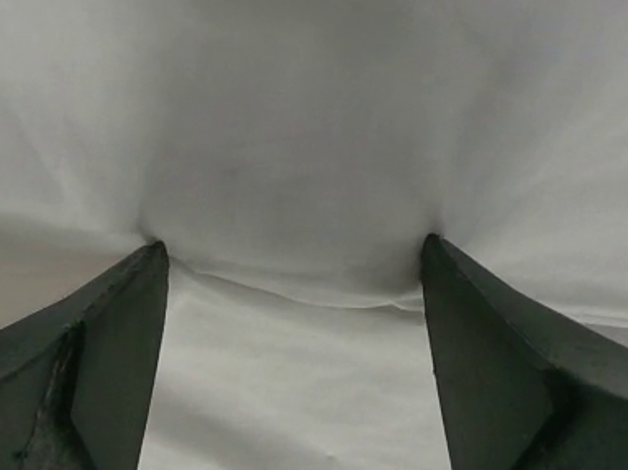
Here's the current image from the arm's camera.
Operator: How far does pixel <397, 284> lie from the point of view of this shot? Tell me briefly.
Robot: Roughly 0.15 metres.
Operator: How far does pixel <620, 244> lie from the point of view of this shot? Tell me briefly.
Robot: Roughly 0.14 metres.
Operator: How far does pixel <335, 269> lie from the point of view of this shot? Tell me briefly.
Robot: Roughly 0.15 metres.
